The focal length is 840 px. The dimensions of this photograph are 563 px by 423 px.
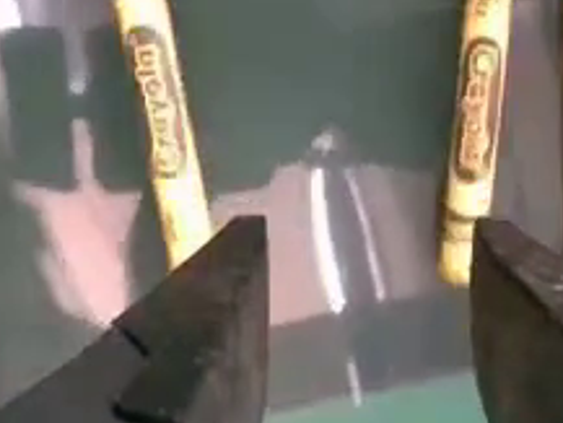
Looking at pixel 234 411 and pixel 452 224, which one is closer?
pixel 234 411

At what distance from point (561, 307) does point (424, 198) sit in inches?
3.75

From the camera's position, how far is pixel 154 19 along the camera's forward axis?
15.7 centimetres

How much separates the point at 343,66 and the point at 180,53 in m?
0.032

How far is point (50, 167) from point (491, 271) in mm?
101

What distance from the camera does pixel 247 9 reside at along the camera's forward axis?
0.161 m

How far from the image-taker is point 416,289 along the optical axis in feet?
0.596

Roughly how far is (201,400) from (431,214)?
11.9cm

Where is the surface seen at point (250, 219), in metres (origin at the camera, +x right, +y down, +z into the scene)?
(-0.004, 0.001, 0.106)

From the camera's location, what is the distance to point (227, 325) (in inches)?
3.00

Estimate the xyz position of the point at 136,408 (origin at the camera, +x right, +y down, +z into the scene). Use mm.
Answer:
(-10, 14, 63)

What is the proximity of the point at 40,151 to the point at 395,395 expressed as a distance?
92 mm

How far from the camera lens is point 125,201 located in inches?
6.69

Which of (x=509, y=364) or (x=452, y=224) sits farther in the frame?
(x=452, y=224)

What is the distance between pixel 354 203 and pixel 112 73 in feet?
0.180

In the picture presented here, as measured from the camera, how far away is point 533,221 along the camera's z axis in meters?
0.178

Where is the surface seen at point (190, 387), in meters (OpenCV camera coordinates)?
(-0.007, 0.013, 0.066)

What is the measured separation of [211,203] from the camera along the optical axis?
17.2 centimetres

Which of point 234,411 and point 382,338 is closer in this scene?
point 234,411

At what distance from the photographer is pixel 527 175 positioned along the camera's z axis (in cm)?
17.5

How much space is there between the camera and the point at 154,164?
0.536 ft
